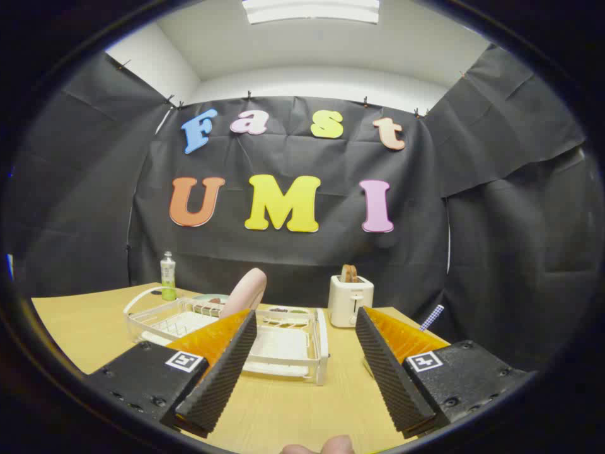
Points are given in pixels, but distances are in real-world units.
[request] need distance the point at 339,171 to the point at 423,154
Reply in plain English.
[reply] Between the point at 339,171 and the point at 423,154, the distance is 0.569 meters.
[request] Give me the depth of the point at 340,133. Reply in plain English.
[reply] Measured from the camera, the point at 340,133 is 1.044 meters away.
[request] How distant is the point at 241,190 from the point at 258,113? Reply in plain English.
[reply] Taking depth into account, the point at 258,113 and the point at 241,190 are 0.582 meters apart.
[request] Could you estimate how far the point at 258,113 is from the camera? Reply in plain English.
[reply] The camera sees the point at 258,113 at a depth of 1.015 meters.
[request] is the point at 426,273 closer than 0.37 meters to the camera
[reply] no
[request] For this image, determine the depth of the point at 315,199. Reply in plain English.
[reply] The picture puts the point at 315,199 at a depth of 0.972 meters.
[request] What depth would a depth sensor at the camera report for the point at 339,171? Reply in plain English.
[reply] From the viewpoint of this photo, the point at 339,171 is 1.007 meters away.
